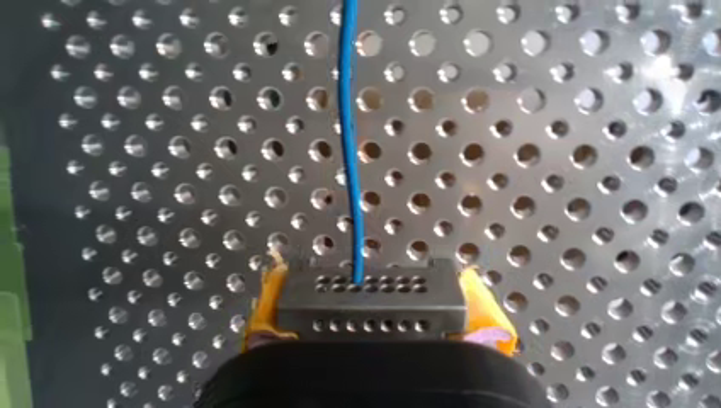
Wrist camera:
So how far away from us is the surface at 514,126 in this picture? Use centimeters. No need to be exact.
about 19 centimeters
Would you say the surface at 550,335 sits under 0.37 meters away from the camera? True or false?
true
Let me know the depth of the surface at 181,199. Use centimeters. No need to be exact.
about 22 centimeters
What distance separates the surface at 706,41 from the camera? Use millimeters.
about 176 millimeters
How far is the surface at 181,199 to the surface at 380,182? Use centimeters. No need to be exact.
about 9 centimeters
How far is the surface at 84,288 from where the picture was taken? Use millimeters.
about 242 millimeters
